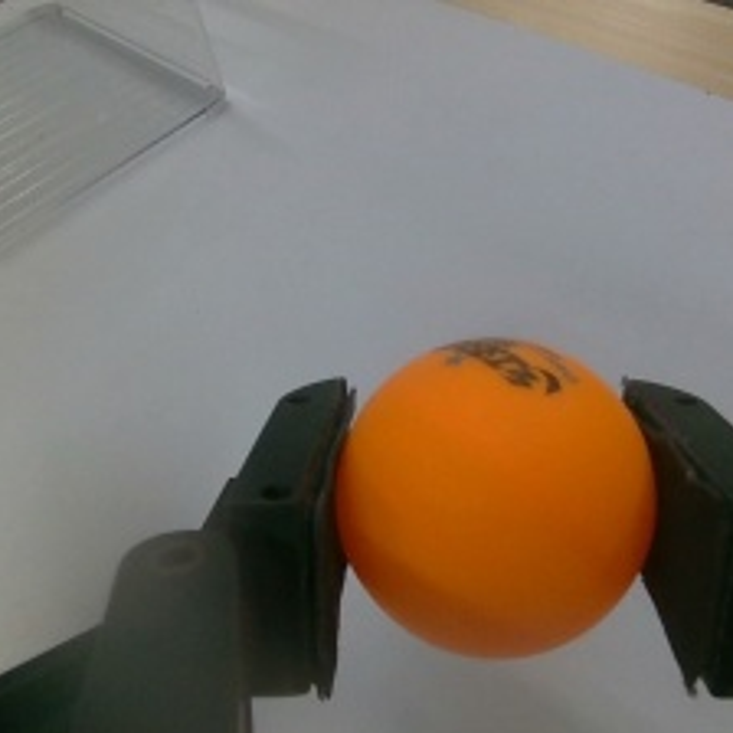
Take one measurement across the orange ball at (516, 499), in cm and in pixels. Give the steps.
Actual size ~ 3.5 cm
Opposite edges: (338, 499), (652, 499)
Size in pixels = 652 - 338 = 314 px
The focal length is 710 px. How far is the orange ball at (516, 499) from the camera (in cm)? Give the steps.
Distance = focal length * actual size / size in pixels = 710 * 3.5 / 314 = 7.9 cm
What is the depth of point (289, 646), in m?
0.07
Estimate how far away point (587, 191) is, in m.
0.25
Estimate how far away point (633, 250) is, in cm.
23.4
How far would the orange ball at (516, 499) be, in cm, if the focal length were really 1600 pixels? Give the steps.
Distance = focal length * actual size / size in pixels = 1600 * 3.5 / 314 = 17.8 cm
